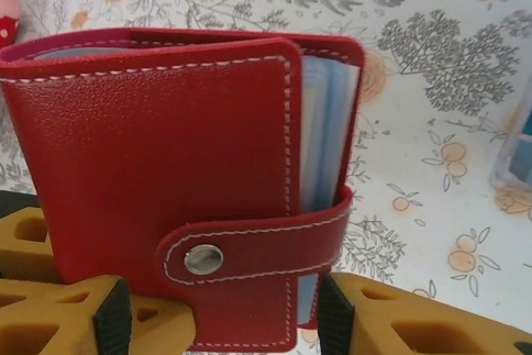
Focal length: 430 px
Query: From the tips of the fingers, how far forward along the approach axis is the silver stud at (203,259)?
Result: about 1.6 centimeters
